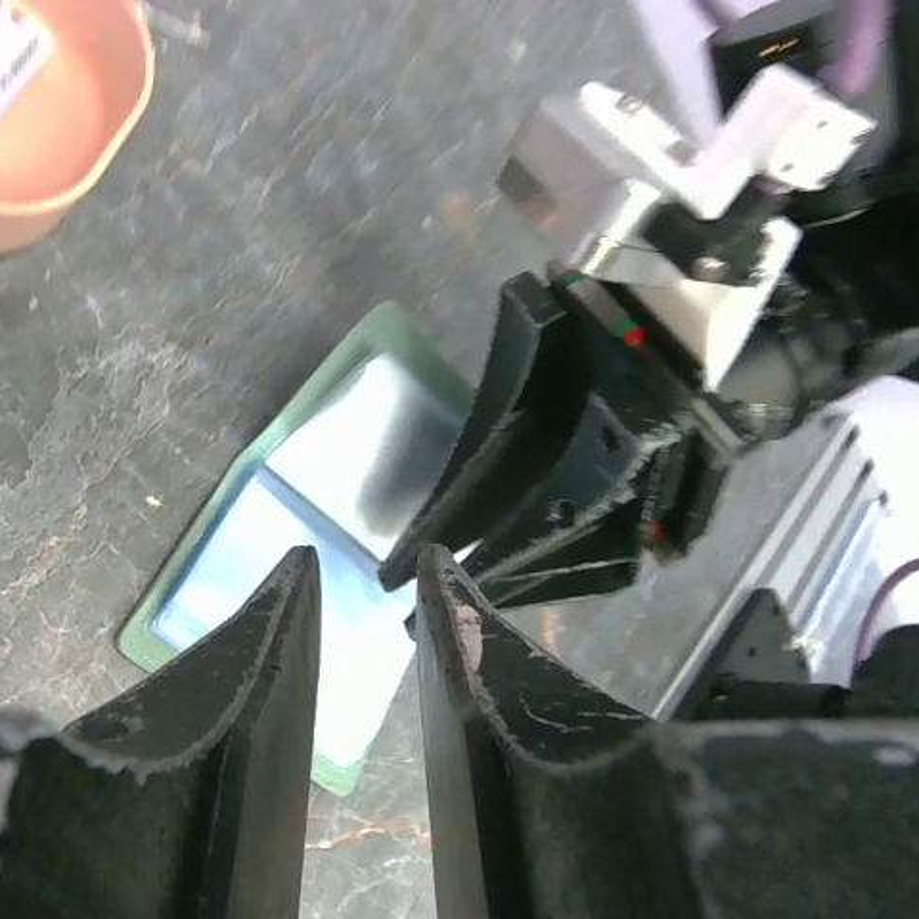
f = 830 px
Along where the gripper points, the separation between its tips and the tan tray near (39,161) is 6.6 inches.
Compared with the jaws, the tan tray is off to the left.
